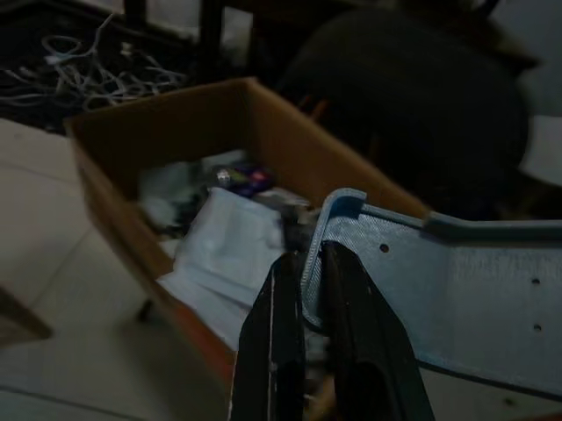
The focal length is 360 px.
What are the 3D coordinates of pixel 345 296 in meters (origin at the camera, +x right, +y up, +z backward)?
(0.014, -0.020, -0.079)

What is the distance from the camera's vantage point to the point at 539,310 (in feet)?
0.359

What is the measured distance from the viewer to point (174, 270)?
363 millimetres

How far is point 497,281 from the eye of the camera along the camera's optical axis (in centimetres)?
11.6

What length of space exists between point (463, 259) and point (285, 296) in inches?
2.86

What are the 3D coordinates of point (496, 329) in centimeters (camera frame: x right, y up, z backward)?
(6.5, -3.8, -10.8)

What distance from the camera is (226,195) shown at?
471 mm

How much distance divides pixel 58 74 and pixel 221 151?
120.8 centimetres

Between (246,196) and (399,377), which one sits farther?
(246,196)

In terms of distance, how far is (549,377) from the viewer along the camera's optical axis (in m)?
0.101

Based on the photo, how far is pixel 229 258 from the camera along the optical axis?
0.391 metres

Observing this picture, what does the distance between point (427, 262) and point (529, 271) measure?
0.032m

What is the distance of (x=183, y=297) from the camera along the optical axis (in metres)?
0.357

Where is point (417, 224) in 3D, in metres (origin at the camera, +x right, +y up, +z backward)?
(0.048, -0.007, -0.127)

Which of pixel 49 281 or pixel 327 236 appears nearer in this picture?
pixel 327 236

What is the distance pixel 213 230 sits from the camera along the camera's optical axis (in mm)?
414

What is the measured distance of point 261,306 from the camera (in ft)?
0.266

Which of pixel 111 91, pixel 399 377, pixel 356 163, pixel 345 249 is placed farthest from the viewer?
pixel 111 91

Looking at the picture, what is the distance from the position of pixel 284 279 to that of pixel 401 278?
5.0 centimetres

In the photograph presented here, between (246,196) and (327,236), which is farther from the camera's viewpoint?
(246,196)

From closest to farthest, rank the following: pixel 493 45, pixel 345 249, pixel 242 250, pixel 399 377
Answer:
1. pixel 399 377
2. pixel 345 249
3. pixel 242 250
4. pixel 493 45

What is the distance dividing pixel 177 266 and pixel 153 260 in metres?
0.038

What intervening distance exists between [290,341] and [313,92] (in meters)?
0.689
